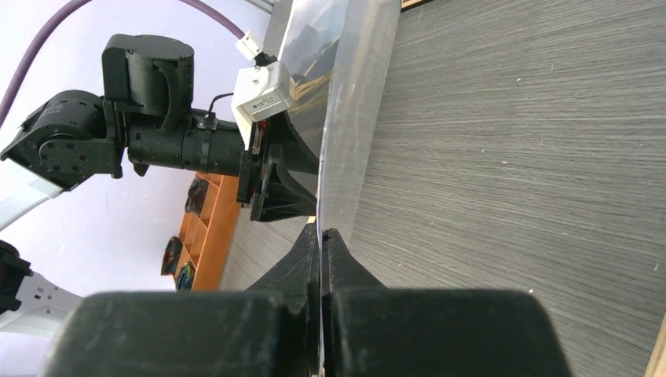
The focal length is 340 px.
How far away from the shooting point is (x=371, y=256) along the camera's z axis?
0.34 metres

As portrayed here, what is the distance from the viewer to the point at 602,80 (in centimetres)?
20.4

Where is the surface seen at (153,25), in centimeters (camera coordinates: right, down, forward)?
(-40.0, -38.2, 76.7)

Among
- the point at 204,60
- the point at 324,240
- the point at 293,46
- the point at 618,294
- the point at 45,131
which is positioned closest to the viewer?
the point at 324,240

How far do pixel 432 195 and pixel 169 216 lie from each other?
2.477 ft

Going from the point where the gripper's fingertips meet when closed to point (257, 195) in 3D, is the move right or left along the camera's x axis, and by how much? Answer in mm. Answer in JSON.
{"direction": "left", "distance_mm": 67}

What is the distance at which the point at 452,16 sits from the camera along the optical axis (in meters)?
0.32

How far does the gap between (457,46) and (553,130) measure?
0.13 m

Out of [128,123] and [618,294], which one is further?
[128,123]

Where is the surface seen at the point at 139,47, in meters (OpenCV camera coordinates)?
(-0.152, -0.117, 0.270)

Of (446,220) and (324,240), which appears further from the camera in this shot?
(446,220)

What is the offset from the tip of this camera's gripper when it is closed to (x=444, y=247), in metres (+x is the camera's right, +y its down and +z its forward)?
(0.095, 0.025, 0.120)

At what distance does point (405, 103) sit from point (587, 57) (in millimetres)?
158

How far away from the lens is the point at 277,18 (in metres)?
0.77

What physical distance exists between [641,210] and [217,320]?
0.23 m

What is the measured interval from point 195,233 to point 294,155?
448 mm

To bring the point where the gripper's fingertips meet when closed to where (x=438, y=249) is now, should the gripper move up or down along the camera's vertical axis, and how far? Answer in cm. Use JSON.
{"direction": "down", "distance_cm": 2.7}

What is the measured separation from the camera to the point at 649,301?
0.17 m

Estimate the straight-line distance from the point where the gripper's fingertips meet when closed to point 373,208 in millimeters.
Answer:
207

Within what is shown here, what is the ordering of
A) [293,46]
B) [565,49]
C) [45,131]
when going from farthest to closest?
1. [293,46]
2. [45,131]
3. [565,49]

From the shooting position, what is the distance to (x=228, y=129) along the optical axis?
0.33m

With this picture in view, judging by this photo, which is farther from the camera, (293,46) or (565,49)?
(293,46)

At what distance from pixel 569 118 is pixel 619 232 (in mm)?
77

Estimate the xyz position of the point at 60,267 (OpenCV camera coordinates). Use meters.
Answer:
(-0.603, 0.168, 0.756)

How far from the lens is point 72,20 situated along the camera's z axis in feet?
2.27

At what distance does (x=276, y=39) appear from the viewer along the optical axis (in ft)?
2.40

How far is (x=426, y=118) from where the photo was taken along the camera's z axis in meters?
0.32
